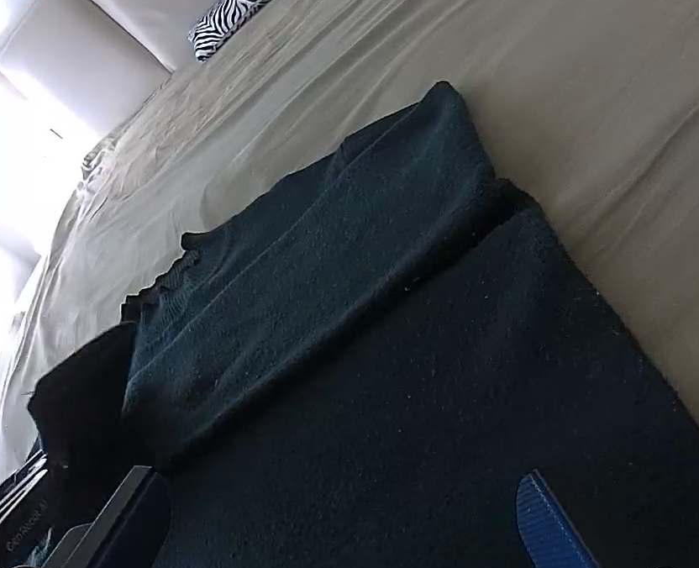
distance from camera to pixel (277,360) in inches? Just the number.
9.8
So how far is pixel (247,399) from pixel (516,87) in inches? Just the number.
8.6
I'm wondering how far pixel (507,265) is from pixel (277,360). (Unit: inches) Just the number.
4.7
